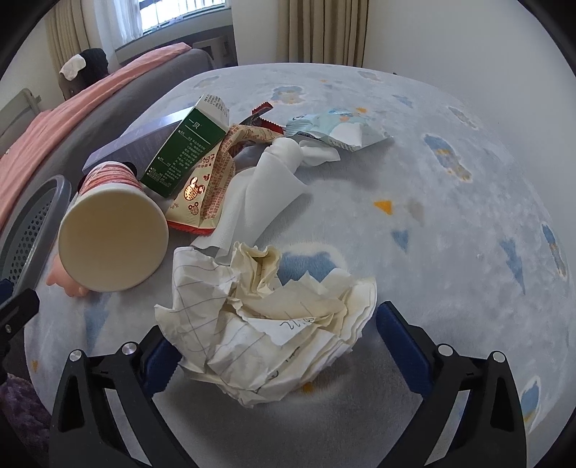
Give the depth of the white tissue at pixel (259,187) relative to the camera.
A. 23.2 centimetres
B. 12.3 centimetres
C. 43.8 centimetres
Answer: B
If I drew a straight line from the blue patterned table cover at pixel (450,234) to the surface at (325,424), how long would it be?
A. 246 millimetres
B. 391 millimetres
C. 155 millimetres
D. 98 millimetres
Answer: C
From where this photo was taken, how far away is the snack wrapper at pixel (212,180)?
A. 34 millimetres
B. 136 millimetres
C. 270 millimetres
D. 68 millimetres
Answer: B
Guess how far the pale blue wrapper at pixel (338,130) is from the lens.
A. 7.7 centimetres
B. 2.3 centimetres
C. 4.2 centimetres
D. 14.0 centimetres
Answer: D
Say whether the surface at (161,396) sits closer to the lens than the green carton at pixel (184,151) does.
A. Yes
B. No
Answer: A
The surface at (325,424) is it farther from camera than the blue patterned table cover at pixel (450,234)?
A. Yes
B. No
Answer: B
